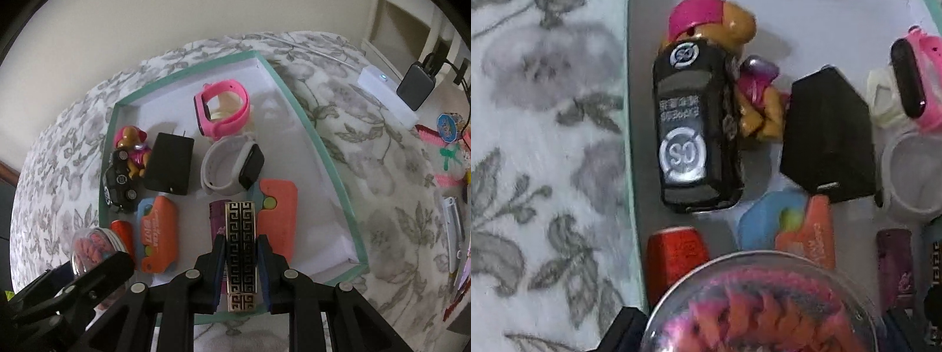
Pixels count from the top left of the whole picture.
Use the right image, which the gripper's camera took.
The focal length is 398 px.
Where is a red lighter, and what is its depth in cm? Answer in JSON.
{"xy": [675, 259], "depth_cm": 14.0}
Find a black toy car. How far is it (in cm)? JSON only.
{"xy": [695, 131], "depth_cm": 13.8}
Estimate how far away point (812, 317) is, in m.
0.10
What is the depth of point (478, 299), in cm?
12.7
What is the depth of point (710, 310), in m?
0.10
